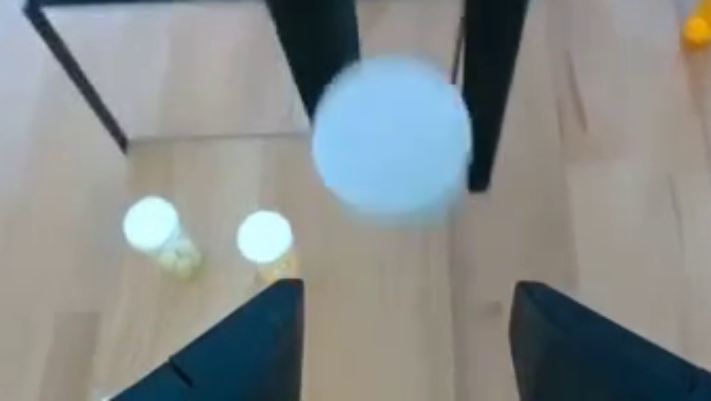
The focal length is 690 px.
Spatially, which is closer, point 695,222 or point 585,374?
point 585,374

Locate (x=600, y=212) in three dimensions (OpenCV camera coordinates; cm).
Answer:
(16.0, 0.8, 44.8)

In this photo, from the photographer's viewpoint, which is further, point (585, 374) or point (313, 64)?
point (313, 64)

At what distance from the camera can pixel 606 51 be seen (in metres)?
0.502

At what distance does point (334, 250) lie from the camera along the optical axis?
39.9 centimetres

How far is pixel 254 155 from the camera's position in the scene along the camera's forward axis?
42.8cm

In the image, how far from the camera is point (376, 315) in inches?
15.00

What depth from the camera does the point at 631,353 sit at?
78 mm

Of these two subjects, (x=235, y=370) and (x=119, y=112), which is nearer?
(x=235, y=370)

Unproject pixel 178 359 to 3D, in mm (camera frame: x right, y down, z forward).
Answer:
(-20, 18, 77)

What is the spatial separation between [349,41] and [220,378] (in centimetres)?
8.9

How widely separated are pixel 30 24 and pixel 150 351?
314 mm

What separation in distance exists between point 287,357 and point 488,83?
70mm

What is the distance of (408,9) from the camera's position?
526 millimetres

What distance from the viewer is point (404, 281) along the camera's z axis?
388 mm

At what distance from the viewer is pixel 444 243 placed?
0.397 m

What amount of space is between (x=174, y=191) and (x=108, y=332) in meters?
0.092
